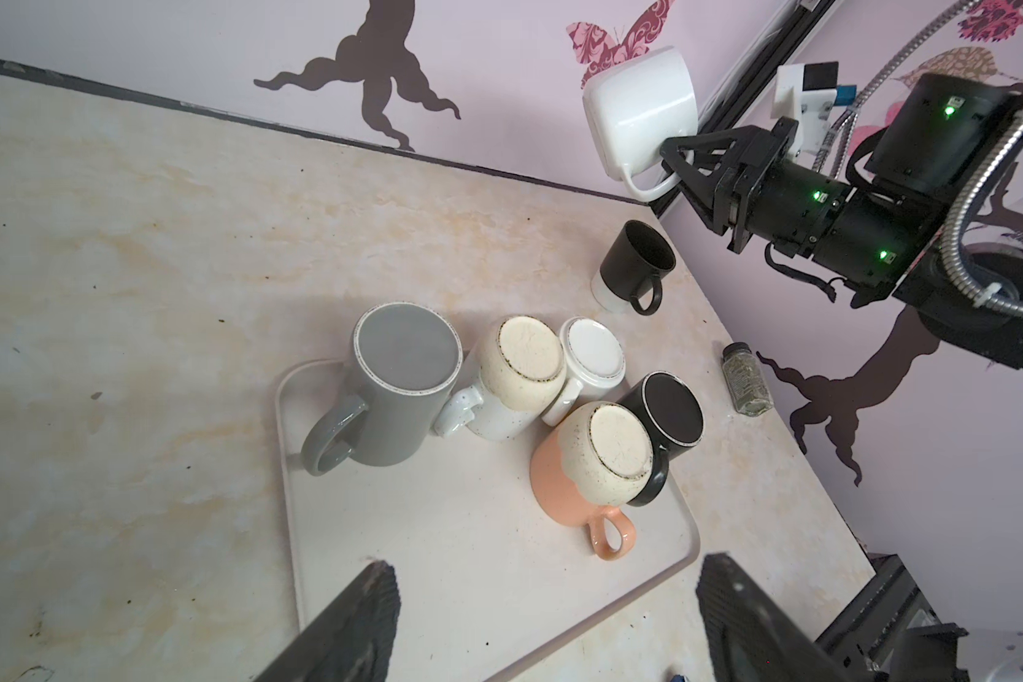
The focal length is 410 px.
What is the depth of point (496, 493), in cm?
38.4
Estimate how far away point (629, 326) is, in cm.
62.0
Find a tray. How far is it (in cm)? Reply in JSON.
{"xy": [505, 584], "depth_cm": 34.5}
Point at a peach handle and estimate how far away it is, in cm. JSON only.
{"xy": [607, 512], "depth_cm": 36.9}
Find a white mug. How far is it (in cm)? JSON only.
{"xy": [509, 382], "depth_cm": 34.7}
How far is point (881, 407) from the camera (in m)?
0.641
